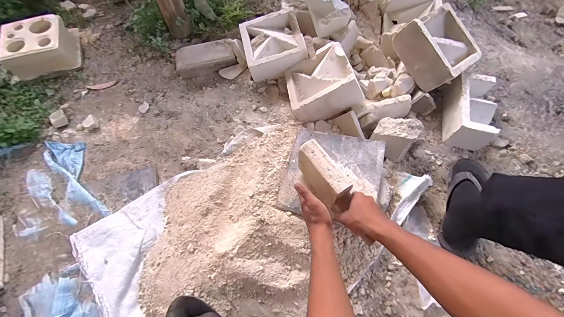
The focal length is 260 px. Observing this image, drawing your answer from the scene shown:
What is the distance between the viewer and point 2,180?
0.791 meters

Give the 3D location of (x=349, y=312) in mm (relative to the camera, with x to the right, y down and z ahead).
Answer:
(95, 218, 364)

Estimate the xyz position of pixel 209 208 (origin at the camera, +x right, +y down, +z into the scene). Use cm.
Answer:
(-18.8, 13.0, 66.9)

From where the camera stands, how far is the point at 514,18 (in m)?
1.252

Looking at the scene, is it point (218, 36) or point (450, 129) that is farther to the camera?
point (218, 36)

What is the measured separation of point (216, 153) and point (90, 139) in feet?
1.469

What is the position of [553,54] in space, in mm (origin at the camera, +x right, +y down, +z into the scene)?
(1160, -443, 1097)

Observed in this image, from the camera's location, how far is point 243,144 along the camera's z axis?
77.6 cm

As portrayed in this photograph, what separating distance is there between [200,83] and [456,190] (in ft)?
2.848

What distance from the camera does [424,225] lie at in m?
0.662

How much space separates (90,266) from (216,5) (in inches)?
38.90

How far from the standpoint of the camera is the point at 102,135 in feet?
2.875

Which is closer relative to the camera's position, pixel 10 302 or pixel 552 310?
pixel 552 310

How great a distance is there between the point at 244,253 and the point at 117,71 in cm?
89.6

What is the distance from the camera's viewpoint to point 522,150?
2.399ft

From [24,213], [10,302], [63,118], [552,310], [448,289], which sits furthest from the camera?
[63,118]

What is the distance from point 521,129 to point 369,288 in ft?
2.163

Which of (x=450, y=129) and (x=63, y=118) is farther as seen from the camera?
(x=63, y=118)

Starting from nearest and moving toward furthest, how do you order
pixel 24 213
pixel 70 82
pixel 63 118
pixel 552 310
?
pixel 552 310
pixel 24 213
pixel 63 118
pixel 70 82

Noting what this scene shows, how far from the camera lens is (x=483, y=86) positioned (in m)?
0.764

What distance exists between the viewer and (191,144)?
0.832m

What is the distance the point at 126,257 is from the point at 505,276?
3.027 ft

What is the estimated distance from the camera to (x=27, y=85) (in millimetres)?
996
